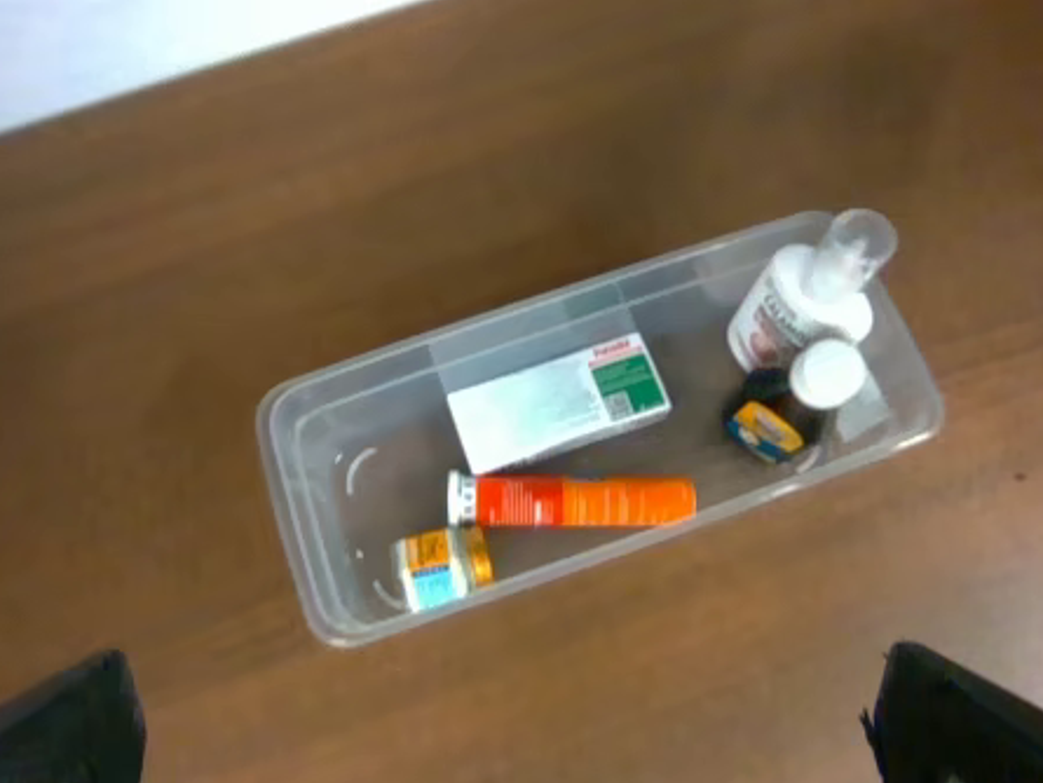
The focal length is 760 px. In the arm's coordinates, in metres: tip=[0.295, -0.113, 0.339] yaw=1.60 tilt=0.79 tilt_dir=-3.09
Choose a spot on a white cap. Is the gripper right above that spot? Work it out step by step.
White cap: pixel (828, 371)
Where the gripper would land: (527, 680)
Error right in the picture ≈ 0.141 m
Error up in the picture ≈ 0.137 m
Picture right, in the arm's axes = (cos(yaw), sin(yaw)) = (cos(1.60), sin(1.60)) = (-0.029, 1.000)
Picture up, in the arm's axes = (-sin(yaw), cos(yaw)) = (-1.000, -0.029)
Move = error right × picture right + error up × picture up = 0.141 × (-0.029, 1.000) + 0.137 × (-1.000, -0.029) = (-0.141, 0.137) m
Target = tip + move = (0.295, -0.113) + (-0.141, 0.137) = (0.154, 0.024) m
Length of the move = √((-0.141)² + 0.137²) = 0.197 m
Lined up (within 0.02 m)? 0.197 ≥ 0.02, so no
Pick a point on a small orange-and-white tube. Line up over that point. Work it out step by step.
Small orange-and-white tube: pixel (491, 500)
Where the gripper would land: (527, 680)
Error right in the picture ≈ -0.020 m
Error up in the picture ≈ 0.095 m
Picture right, in the arm's axes = (cos(yaw), sin(yaw)) = (cos(1.60), sin(1.60)) = (-0.029, 1.000)
Picture up, in the arm's axes = (-sin(yaw), cos(yaw)) = (-1.000, -0.029)
Move = error right × picture right + error up × picture up = -0.020 × (-0.029, 1.000) + 0.095 × (-1.000, -0.029) = (-0.094, -0.023) m
Target = tip + move = (0.295, -0.113) + (-0.094, -0.023) = (0.201, -0.136) m
Length of the move = √((-0.094)² + (-0.023)²) = 0.097 m
Lined up before the move (within 0.02 m)? 0.097 ≥ 0.02, so no
